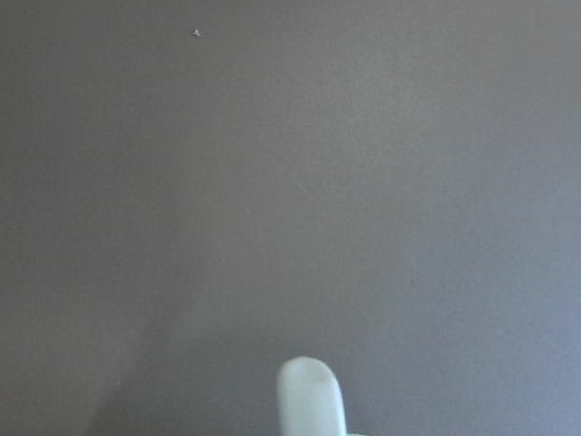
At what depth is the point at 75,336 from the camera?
0.23 m

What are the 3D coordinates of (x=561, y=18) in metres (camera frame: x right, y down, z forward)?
(0.174, -0.128, 0.377)

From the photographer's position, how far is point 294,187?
0.28 metres

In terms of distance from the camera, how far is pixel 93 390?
227 millimetres

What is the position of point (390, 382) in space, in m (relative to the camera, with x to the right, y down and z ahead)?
(0.046, 0.076, 0.280)

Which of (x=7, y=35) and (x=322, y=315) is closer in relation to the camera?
(x=7, y=35)

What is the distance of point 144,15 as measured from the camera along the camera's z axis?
260 millimetres

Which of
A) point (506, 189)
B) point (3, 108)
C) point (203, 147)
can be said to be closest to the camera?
point (3, 108)

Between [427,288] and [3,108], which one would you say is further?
[427,288]

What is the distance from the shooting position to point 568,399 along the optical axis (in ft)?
1.06

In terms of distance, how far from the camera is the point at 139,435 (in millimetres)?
231

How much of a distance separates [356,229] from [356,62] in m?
0.09

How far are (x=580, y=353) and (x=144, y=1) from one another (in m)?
0.29

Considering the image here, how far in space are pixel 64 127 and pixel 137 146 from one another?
3.0 cm

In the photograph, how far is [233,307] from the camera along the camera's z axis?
0.25 meters

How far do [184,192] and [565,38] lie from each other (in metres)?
0.27

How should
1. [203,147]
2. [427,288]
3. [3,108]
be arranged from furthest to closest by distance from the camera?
[427,288] > [203,147] > [3,108]

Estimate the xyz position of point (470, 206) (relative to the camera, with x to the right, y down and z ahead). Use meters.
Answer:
(0.096, -0.006, 0.319)

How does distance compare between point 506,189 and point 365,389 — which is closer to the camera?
point 365,389

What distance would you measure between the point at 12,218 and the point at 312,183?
0.13 meters

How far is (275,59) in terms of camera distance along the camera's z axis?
0.28 m

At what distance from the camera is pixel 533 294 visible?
327 mm

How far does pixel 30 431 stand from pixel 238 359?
82 millimetres
